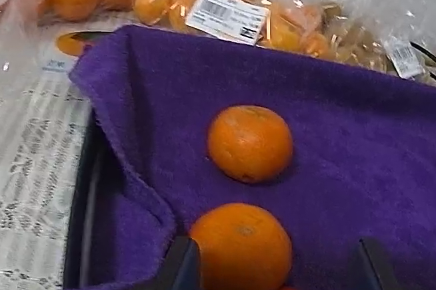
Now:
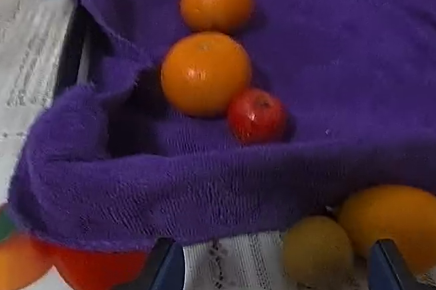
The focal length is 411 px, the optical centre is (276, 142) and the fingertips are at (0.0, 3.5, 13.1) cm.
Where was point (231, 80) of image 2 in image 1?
[269, 274]
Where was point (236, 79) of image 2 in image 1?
[274, 272]
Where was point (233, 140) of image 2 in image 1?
out of view
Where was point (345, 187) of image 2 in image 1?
out of view
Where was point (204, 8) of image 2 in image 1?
[237, 153]
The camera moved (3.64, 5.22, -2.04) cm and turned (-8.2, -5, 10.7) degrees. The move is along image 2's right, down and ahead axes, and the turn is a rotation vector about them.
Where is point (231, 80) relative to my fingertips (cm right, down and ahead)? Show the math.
Same point in image 1: (269, 274)
Lens distortion: small
Without the rotation = (269, 274) rotated by (8.2, 5, -10.7) degrees = (323, 208)
Disparity in y = 208 - 80 = 128 px
Pixels from centre = 208 - 142 = 66 px
Depth = (focal length · move down - pixels from centre · move ahead) / disparity = (411 · 5.22 - 66 · (-2.04)) / 128 = (2145.42 - (-134.64)) / 128 = 2280.06 / 128 = 17.8 cm
Right of the camera = (x - centre x) · depth / focal length = (231 - 276) · 17.8 / 411 = -1.9 cm
Down from the camera = (y - centre y) · depth / focal length = (80 - 142) · 17.8 / 411 = -2.7 cm
From the fingertips = (right, down, depth) - fingertips = (-1.9, -2.7, 17.8) - (0.0, 3.5, 13.1) = (-1.9, -6.2, 4.7) cm
Would closing now pinch that exact spot? no
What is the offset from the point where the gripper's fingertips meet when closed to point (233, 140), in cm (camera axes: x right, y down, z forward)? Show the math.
Same point in image 1: out of view, so can't triangulate
Depth by eye ≈ 17.0 cm
Right of the camera = (x - centre x) · depth / focal length = (233 - 276) · 17.0 / 411 = -1.8 cm
Down from the camera = (y - centre y) · depth / focal length = (140 - 142) · 17.0 / 411 = -0.1 cm
From the fingertips = (right, down, depth) - fingertips = (-1.8, -0.1, 17.0) - (0.0, 3.5, 13.1) = (-1.8, -3.6, 3.9) cm
Would closing now pinch that exact spot? no
